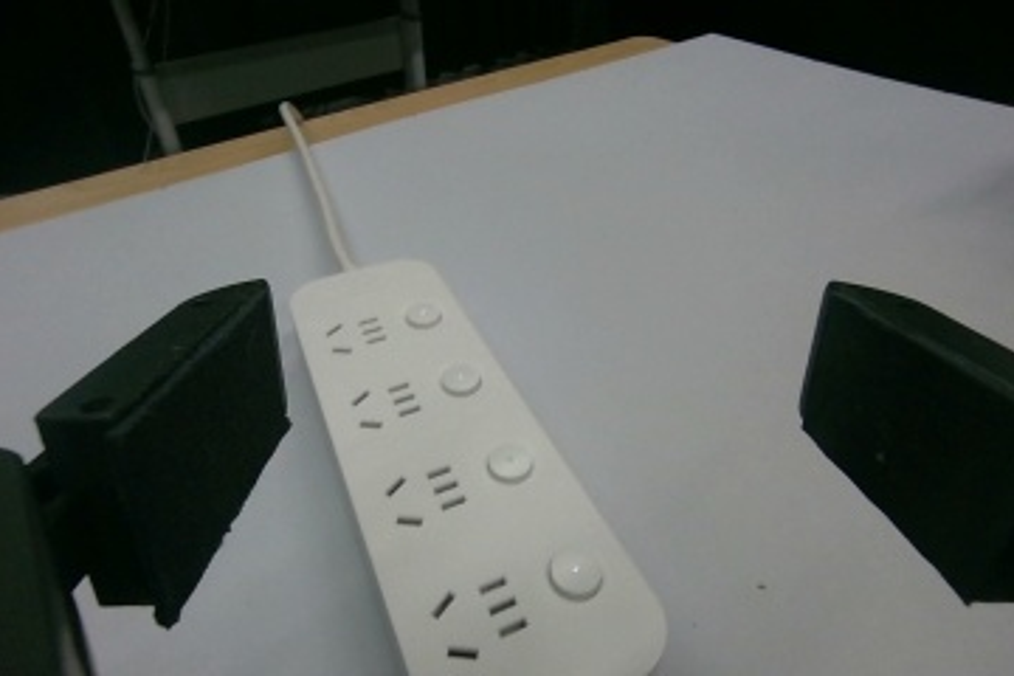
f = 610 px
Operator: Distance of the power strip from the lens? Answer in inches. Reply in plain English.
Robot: The range from the camera to the power strip is 6.5in.
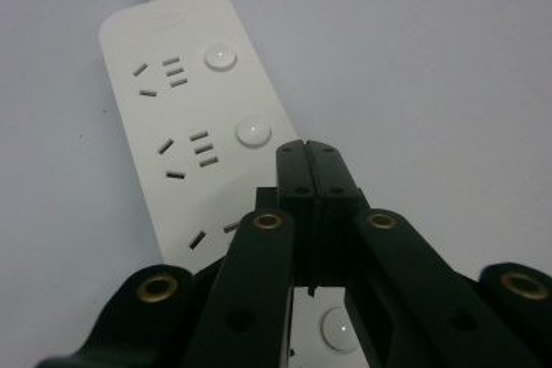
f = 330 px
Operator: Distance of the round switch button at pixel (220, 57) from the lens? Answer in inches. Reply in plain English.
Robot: The range from the camera to the round switch button at pixel (220, 57) is 6.1in.
